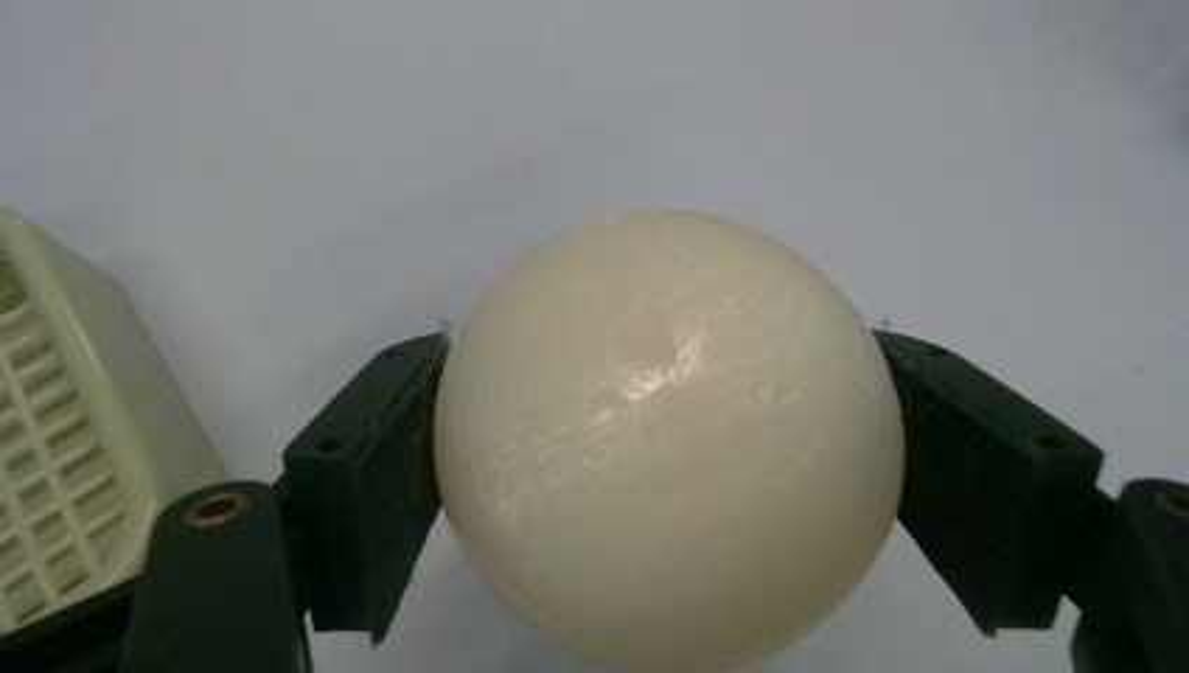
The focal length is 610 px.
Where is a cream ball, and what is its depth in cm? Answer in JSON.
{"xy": [671, 433], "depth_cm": 7.1}
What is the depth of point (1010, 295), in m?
0.189
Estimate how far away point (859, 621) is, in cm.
14.6
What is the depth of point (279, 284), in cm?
18.6
